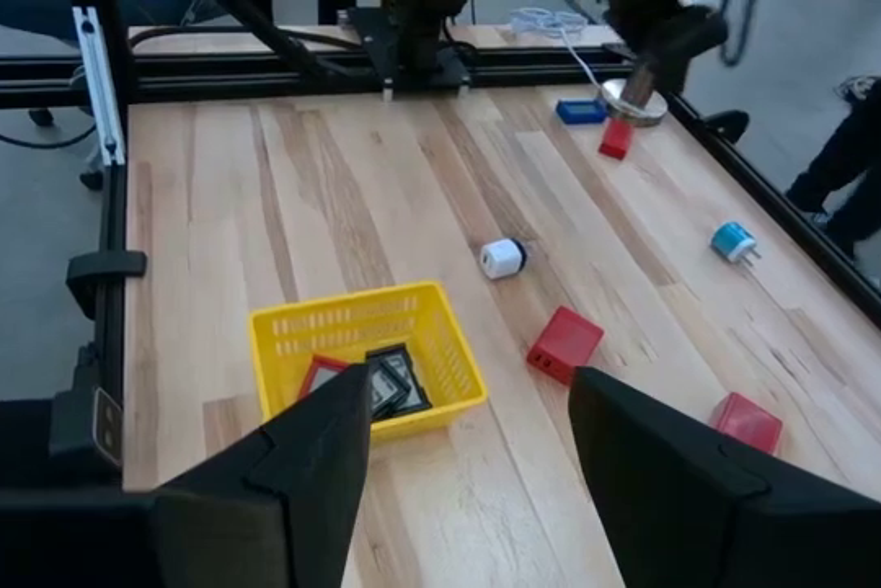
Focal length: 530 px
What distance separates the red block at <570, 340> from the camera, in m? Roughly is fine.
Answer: Roughly 0.45 m
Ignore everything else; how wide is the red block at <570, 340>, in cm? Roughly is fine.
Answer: Roughly 4 cm
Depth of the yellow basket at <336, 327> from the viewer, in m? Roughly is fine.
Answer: Roughly 0.43 m
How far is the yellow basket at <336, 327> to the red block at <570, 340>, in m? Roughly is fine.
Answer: Roughly 0.20 m
